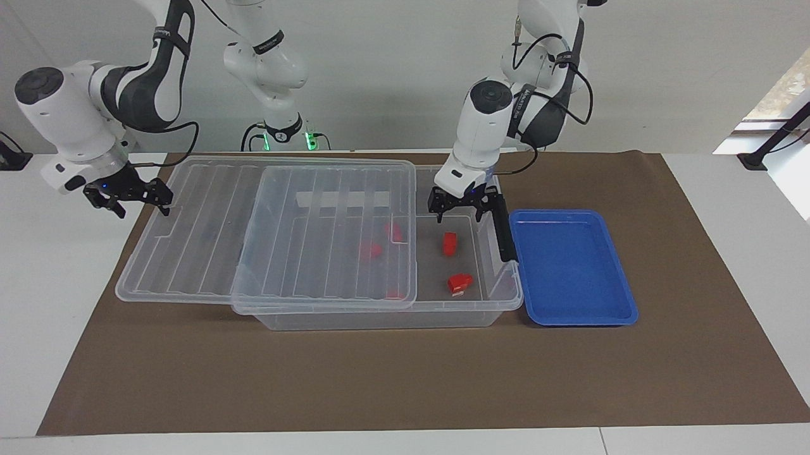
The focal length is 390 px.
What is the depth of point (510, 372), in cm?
85.8
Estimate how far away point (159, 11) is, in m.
0.679
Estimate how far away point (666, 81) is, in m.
1.792
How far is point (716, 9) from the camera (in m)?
1.537
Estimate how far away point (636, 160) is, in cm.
124.1
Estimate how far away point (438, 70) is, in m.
1.699
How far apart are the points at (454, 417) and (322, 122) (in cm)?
152.9
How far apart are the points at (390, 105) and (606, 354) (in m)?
1.403
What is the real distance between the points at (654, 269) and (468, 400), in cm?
60.9
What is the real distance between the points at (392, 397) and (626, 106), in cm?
182.6
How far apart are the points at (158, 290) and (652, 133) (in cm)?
228.8
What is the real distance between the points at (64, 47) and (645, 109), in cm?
257.1
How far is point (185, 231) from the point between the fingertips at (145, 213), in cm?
11.8
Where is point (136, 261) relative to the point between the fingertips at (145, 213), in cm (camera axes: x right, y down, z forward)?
4.1, 10.1, -8.8
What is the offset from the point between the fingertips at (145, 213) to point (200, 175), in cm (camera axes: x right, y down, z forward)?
9.7, -9.2, 5.2
